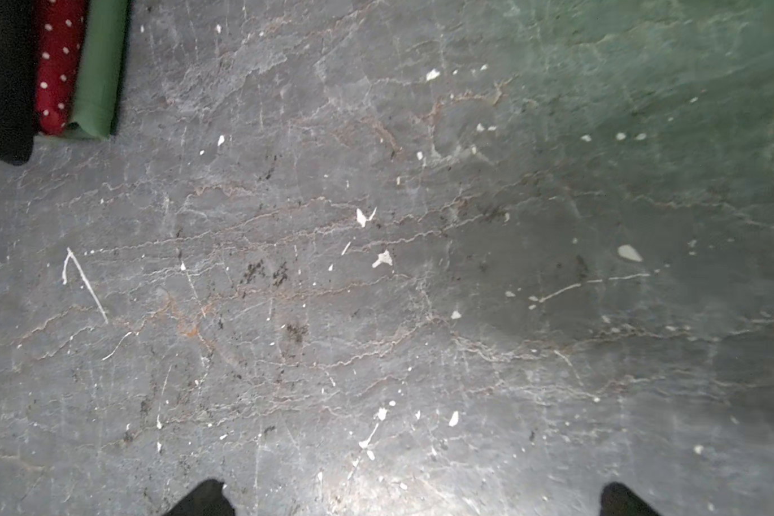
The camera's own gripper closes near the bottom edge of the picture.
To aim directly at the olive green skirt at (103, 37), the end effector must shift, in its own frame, up.
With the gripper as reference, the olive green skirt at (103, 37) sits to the left.
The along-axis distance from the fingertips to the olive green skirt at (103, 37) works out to 9.0 inches.
